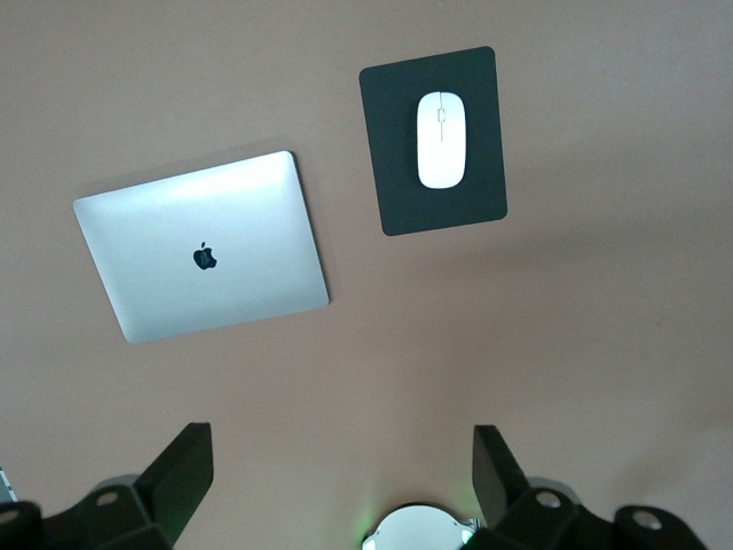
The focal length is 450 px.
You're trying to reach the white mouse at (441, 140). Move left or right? I'd say right.
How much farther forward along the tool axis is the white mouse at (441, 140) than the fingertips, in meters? 0.39 m from the fingertips.
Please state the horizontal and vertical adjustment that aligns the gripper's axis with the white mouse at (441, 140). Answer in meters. It's 0.10 m to the right and 0.20 m up in the gripper's frame.
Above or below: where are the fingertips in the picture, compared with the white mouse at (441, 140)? In the picture, the fingertips are below the white mouse at (441, 140).
